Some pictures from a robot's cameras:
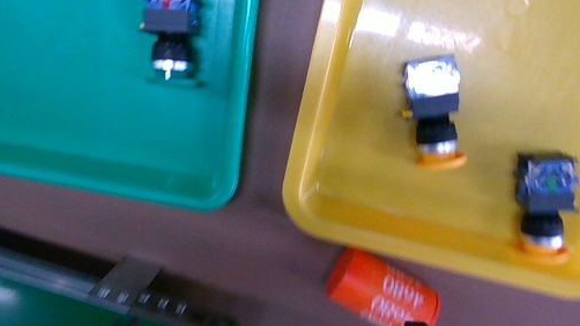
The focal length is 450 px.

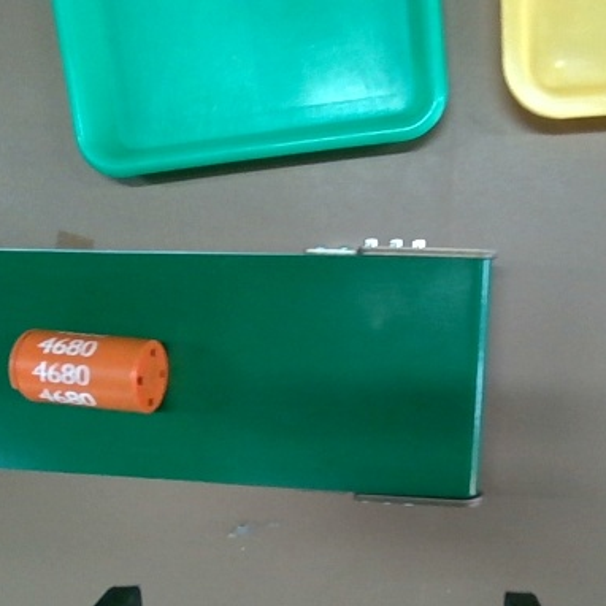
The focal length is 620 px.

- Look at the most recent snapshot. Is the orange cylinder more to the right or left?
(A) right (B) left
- (B) left
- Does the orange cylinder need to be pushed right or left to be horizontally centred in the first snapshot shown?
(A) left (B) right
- (A) left
